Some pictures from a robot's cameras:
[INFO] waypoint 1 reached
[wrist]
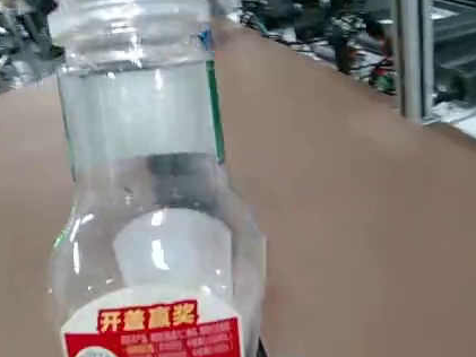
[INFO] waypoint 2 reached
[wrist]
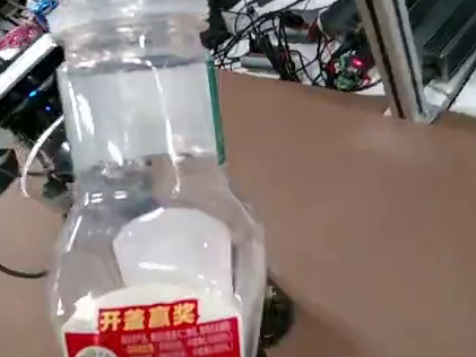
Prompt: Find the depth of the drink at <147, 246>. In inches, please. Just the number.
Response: 3.9

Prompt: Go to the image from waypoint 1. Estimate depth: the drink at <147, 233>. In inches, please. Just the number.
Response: 3.7

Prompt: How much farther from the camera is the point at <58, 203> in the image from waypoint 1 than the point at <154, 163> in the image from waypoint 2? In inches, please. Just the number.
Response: 26.8

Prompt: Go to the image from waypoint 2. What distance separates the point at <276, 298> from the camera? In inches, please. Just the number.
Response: 22.0

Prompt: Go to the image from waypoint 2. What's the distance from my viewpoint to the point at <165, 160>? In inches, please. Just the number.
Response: 4.1

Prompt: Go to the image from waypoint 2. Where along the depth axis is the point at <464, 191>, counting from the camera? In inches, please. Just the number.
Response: 22.6

